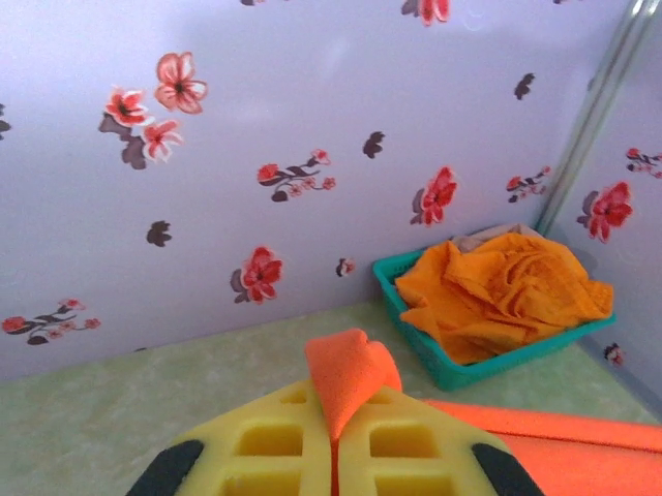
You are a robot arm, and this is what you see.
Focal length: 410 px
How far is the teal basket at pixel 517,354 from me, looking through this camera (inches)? The camera is 23.4 in from the teal basket at pixel 517,354.
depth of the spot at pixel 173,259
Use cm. Approximately 59.2 cm.
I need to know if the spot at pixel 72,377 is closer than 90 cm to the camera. Yes
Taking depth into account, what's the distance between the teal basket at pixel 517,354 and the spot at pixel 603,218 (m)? Roughly 0.345 m.
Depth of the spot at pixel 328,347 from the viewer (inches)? Estimated at 3.5 in.
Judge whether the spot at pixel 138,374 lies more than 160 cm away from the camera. No
